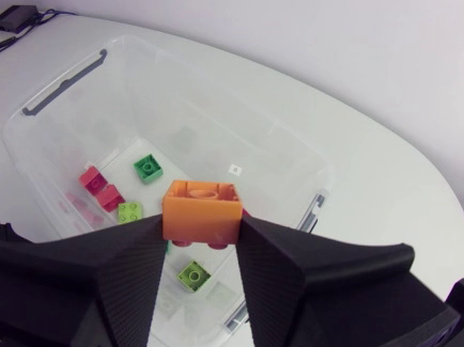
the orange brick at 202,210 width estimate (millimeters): 30
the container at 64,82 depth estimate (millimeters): 232
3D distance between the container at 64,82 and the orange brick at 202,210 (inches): 9.2
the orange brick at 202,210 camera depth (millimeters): 91
